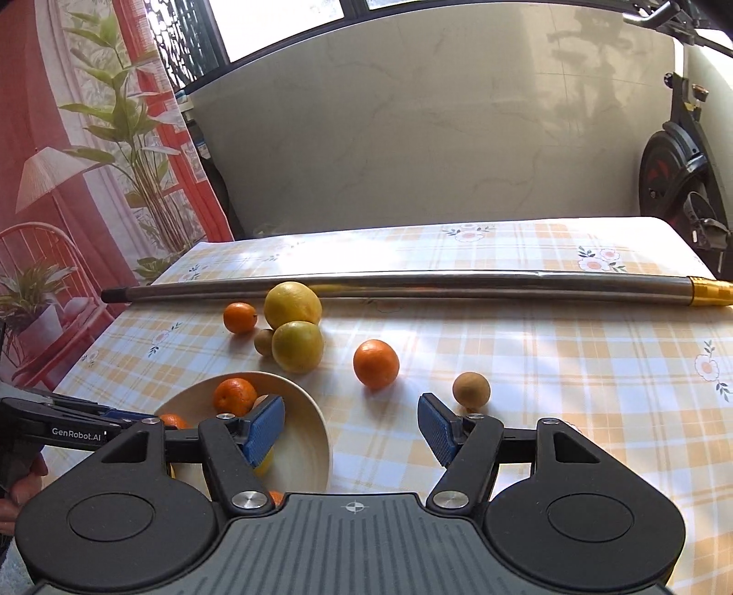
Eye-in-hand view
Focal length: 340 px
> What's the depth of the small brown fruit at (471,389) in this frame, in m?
The small brown fruit at (471,389) appears at a camera distance of 0.223m.
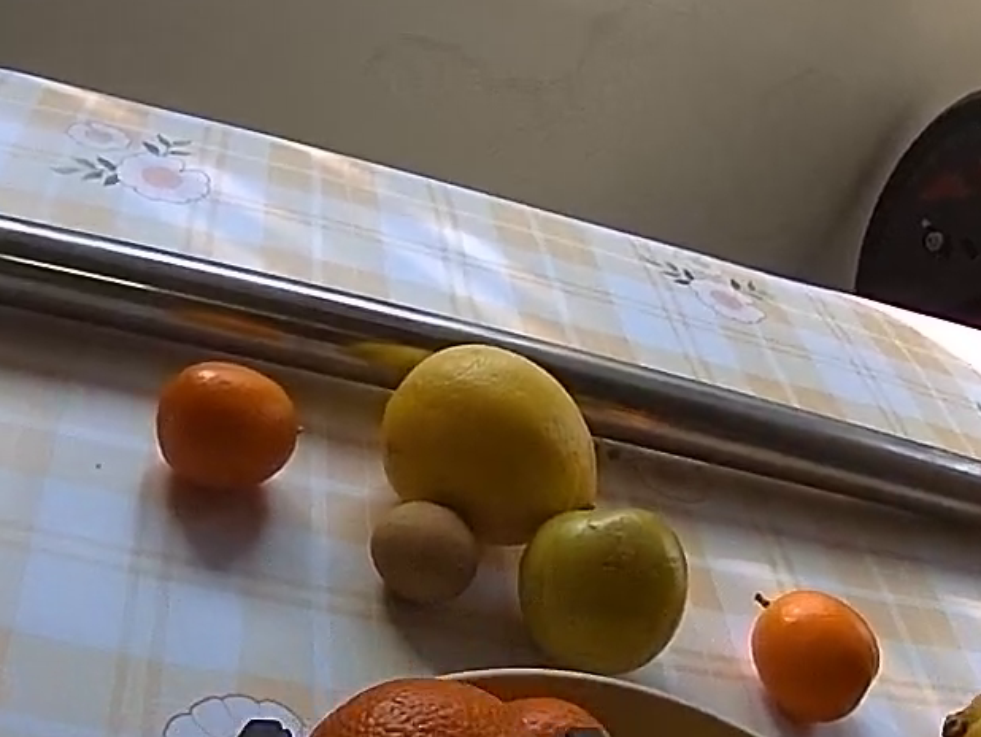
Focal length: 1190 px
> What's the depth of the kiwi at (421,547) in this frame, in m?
The kiwi at (421,547) appears at a camera distance of 0.316m.
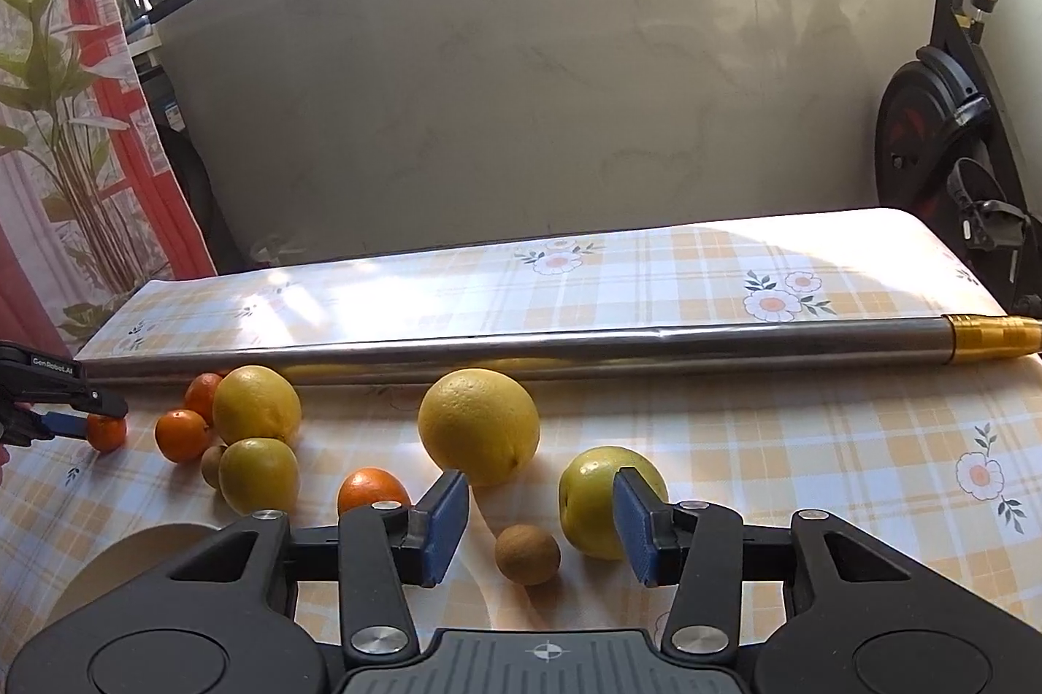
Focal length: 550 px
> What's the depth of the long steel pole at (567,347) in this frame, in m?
The long steel pole at (567,347) appears at a camera distance of 0.304m.
